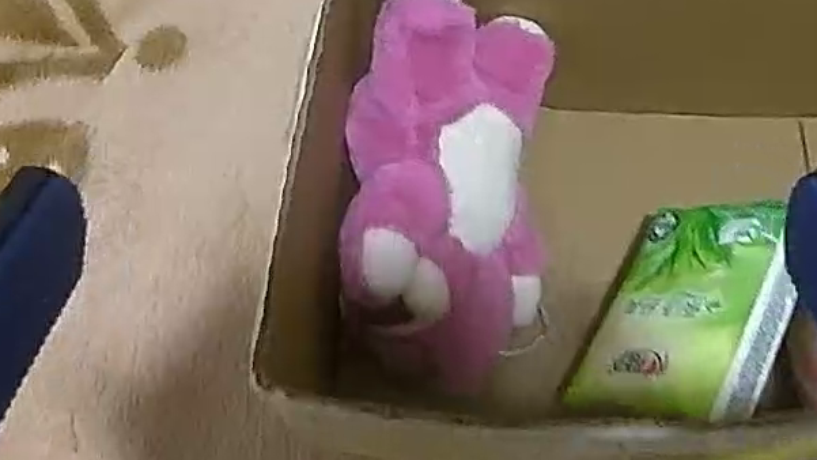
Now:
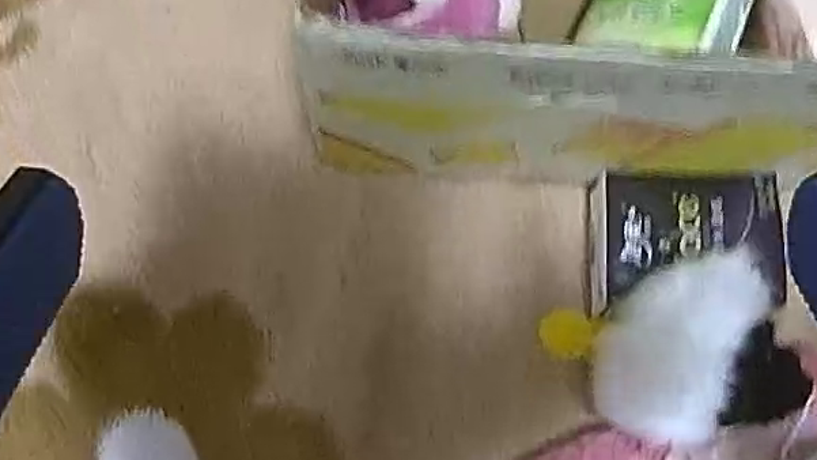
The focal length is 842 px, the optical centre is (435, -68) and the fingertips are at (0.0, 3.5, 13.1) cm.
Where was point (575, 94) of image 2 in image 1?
[584, 445]
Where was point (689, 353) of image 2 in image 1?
out of view
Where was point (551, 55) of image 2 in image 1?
[547, 434]
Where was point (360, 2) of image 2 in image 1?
[354, 312]
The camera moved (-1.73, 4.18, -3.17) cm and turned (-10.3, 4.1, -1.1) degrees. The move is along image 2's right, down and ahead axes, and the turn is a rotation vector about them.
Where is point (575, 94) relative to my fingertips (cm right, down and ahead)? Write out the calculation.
In image 1: (584, 445)
Lens distortion: too large to triangulate
Depth by eye: about 20.7 cm
Right of the camera = (x - centre x) * depth / focal length = (575 - 435) * 20.7 / 842 = 3.4 cm
Down from the camera = (y - centre y) * depth / focal length = (94 - (-68)) * 20.7 / 842 = 4.0 cm
From the fingertips = (right, down, depth) - fingertips = (3.4, 4.0, 20.7) - (0.0, 3.5, 13.1) = (3.4, 0.5, 7.6) cm
Between the fingers? no
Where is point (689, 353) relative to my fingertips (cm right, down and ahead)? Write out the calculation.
In image 1: out of view, so can't triangulate
Depth by eye: about 20.5 cm
Right of the camera: about 7.1 cm
Down from the camera: about 11.7 cm
From the fingertips = (right, down, depth) - fingertips = (7.1, 11.7, 20.5) - (0.0, 3.5, 13.1) = (7.1, 8.2, 7.4) cm
Between the fingers? no
